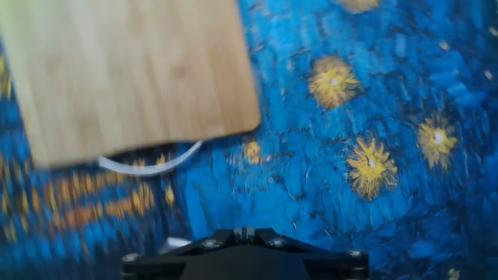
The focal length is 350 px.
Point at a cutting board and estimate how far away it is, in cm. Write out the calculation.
Position in the image: (132, 76)
Opposite edges: (14, 86), (244, 42)
Size in pixels = sqrt((244 - 14)^2 + (86 - 42)^2) = 234 px
True size ≈ 23.5 cm
Distance from the camera = focal length * true size / size in pixels = 350 * 23.5 / 234 = 35.1 cm
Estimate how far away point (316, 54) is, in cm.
35.3
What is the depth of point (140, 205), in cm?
37.0
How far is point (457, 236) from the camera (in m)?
0.361
